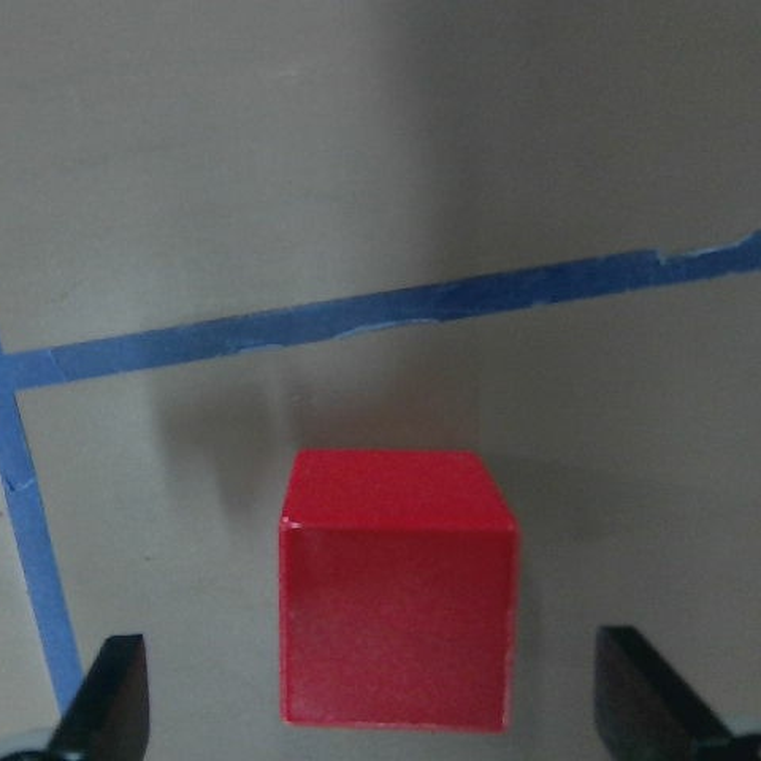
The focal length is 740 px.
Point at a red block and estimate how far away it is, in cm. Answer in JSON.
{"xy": [397, 539], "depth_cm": 14.7}
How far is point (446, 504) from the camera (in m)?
0.160
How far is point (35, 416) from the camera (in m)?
0.201
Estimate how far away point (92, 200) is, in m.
0.189
